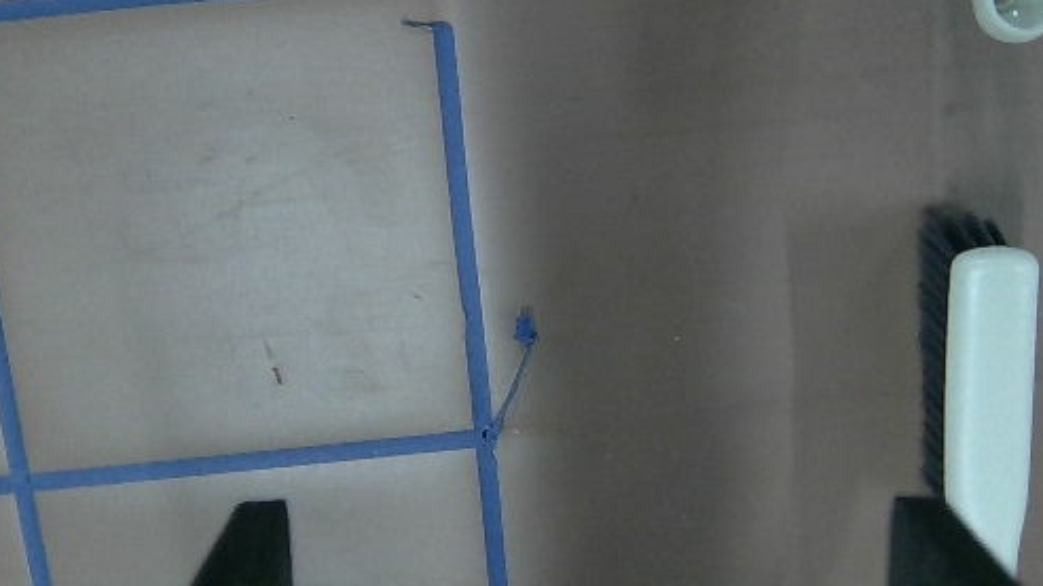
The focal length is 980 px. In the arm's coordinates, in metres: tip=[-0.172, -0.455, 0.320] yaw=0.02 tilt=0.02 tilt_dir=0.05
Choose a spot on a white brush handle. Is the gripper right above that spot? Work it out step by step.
White brush handle: pixel (993, 280)
Spot straight below the gripper: (536, 208)
Offset right in the picture ≈ 0.200 m
Offset up in the picture ≈ -0.028 m
Picture right, in the arm's axes = (cos(yaw), sin(yaw)) = (cos(0.02), sin(0.02)) = (1.000, 0.020)
Picture up, in the arm's axes = (-sin(yaw), cos(yaw)) = (-0.020, 1.000)
Move = offset right × picture right + offset up × picture up = 0.200 × (1.000, 0.020) + (-0.028) × (-0.020, 1.000) = (0.201, -0.024) m
New position = tip + move = (-0.172, -0.455) + (0.201, -0.024) = (0.029, -0.479) m
Length of the move = √(0.201² + (-0.024)²) = 0.202 m
Lined up (within 0.02 m)? 0.202 ≥ 0.02, so no
